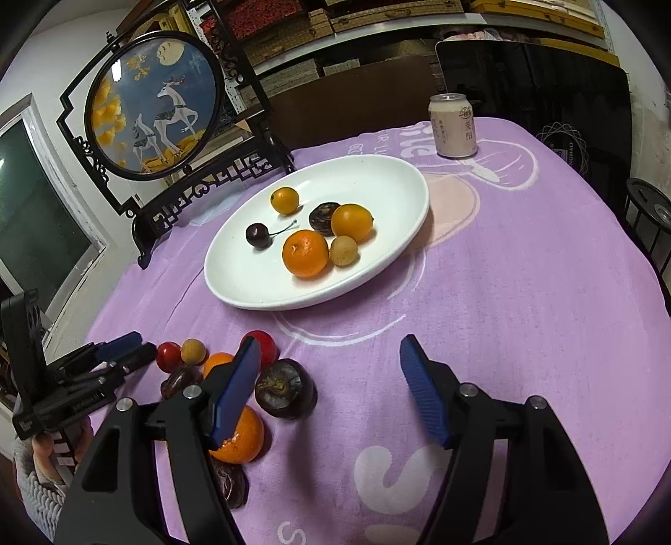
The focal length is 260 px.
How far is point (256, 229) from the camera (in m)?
0.285
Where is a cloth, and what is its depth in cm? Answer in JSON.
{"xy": [524, 294], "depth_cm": 14.8}
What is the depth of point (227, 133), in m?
1.053
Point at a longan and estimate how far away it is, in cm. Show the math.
Position in the image: (343, 250)
Endpoints: (340, 236), (346, 267)
Apparent size = √((346 - 340)² + (267 - 236)²) = 32 px
Physical size ≈ 2.7 cm
Depth = focal length · physical size / apparent size = 260 · 2.7 / 32 = 21.9 cm
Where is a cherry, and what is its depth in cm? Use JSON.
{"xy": [258, 235], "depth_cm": 28.4}
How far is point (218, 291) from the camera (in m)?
0.227
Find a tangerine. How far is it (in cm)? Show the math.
Position in the image: (305, 253)
Endpoints: (301, 229), (309, 279)
Apparent size = √((309 - 301)² + (279 - 229)²) = 51 px
Physical size ≈ 4.3 cm
Depth = focal length · physical size / apparent size = 260 · 4.3 / 51 = 21.9 cm
